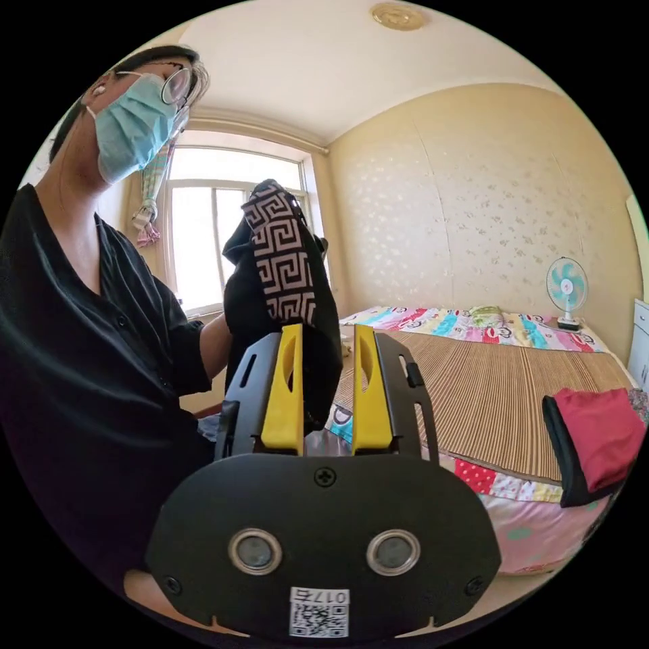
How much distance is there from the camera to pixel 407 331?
4.310ft

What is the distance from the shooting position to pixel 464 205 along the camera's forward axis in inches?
49.71

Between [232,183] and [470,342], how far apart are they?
2787mm

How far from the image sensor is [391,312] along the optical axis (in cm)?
197.8

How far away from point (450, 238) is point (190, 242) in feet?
8.529

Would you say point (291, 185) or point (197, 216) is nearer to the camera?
point (197, 216)

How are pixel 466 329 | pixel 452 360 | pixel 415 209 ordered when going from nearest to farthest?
pixel 452 360 < pixel 466 329 < pixel 415 209

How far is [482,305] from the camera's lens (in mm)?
1382

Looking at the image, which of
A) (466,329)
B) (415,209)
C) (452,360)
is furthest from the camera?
(415,209)

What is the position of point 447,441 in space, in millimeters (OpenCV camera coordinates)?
(324, 287, 377)

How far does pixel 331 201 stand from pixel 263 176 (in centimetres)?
100.4

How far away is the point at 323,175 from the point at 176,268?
7.549ft

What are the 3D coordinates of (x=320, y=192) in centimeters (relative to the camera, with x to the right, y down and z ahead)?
(-4.6, -190.7, 220.1)

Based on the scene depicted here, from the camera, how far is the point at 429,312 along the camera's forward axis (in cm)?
171.3

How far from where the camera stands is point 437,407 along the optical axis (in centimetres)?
51.9

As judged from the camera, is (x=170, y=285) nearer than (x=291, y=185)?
Yes

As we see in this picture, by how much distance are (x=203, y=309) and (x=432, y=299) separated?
237.7cm

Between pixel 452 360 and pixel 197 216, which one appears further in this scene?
pixel 197 216

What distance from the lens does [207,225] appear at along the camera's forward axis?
5.226 feet

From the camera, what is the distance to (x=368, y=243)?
2219mm

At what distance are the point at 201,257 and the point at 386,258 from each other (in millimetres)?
2071

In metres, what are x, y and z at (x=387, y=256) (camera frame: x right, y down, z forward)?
(0.769, -0.882, 2.077)

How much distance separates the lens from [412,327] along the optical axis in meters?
1.383
